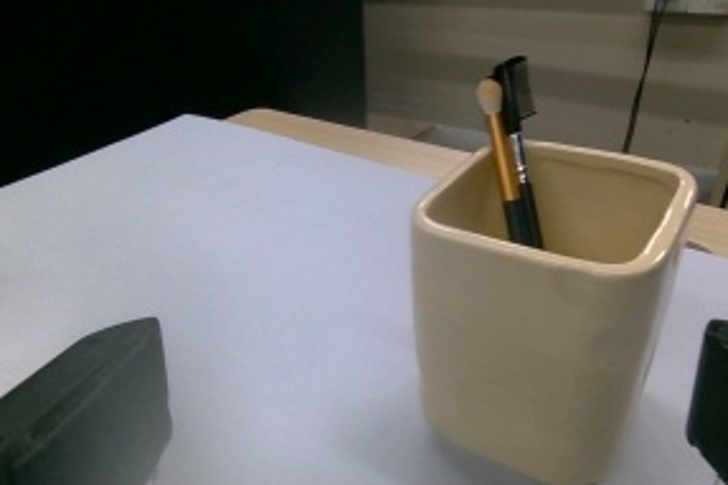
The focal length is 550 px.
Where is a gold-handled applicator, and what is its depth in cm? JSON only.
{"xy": [500, 140], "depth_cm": 22.0}
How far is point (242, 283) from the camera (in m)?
0.359
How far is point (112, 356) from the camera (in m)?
0.075
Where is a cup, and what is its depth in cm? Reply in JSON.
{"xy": [544, 341], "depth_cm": 17.2}
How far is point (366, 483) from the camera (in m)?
0.232
